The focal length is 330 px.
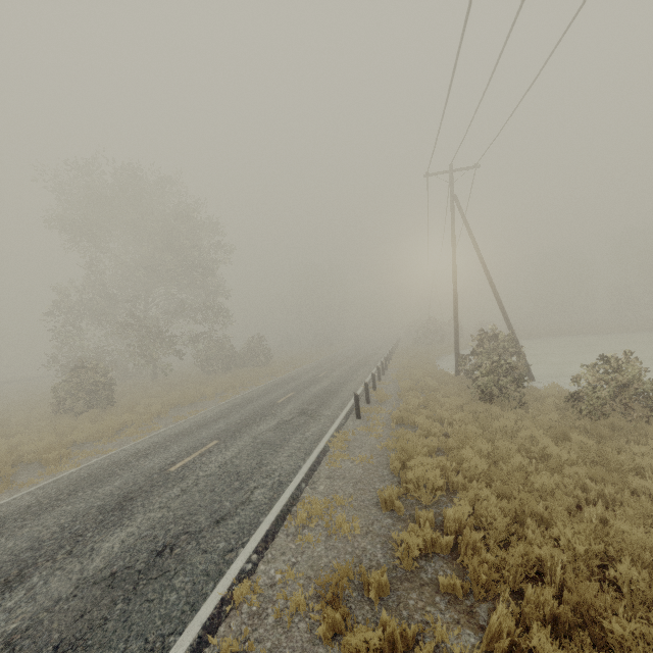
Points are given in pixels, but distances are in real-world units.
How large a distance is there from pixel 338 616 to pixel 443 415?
29.6 ft

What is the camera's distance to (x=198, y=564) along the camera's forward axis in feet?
17.0

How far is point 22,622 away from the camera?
429 centimetres

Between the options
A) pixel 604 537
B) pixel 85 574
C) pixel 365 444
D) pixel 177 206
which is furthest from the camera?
pixel 177 206

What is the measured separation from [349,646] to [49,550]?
18.3ft

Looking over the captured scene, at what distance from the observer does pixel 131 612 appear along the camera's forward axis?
4359 millimetres

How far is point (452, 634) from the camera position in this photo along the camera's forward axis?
390 cm

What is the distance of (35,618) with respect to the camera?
4340 mm

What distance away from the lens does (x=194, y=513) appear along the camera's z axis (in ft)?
21.7

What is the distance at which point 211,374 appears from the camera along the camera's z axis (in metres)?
30.4

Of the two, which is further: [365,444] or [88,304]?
[88,304]

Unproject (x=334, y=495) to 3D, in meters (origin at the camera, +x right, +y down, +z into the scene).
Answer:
(0.17, 3.78, 7.31)

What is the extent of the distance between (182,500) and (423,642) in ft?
17.9

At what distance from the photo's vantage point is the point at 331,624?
400 cm

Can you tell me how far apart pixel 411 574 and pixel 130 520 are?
5450mm

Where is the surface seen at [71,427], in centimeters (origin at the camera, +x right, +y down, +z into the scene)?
(-1159, 457, 1486)

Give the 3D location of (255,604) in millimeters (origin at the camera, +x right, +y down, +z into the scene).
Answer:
(-976, 3825, 4492)

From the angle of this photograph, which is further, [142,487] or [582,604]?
[142,487]

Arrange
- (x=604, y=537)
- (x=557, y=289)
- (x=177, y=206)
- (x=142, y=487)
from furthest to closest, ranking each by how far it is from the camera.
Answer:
(x=557, y=289) → (x=177, y=206) → (x=142, y=487) → (x=604, y=537)

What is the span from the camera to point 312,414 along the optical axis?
1337 cm

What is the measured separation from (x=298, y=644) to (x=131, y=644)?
2009 millimetres

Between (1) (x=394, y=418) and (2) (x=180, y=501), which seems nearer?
(2) (x=180, y=501)
